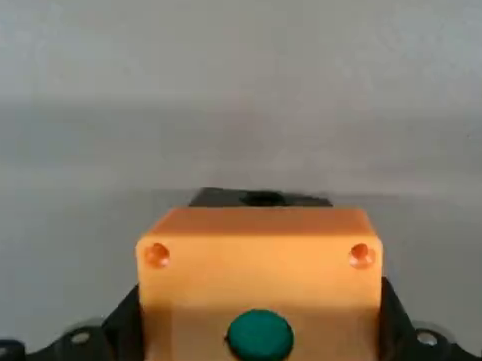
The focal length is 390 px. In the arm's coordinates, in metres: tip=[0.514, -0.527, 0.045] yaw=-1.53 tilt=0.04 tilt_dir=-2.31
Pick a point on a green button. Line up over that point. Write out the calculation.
Green button: pixel (259, 335)
Where the gripper would land: (268, 286)
Gap right in the image ≈ -0.001 m
Gap up in the image ≈ -0.001 m
Image right, in the arm's axes = (cos(yaw), sin(yaw)) = (cos(-1.53), sin(-1.53)) = (0.041, -0.999)
Image up, in the arm's axes = (-sin(yaw), cos(yaw)) = (0.999, 0.041)
Move = gap right × image right + gap up × image up = -0.001 × (0.041, -0.999) + (-0.001) × (0.999, 0.041) = (-0.001, 0.001) m
New position = tip + move = (0.514, -0.527) + (-0.001, 0.001) = (0.513, -0.526) m
Length of the move = √((-0.001)² + 0.001²) = 0.001 m
Lined up before the move (within 0.02 m)? 0.001 < 0.02, so yes
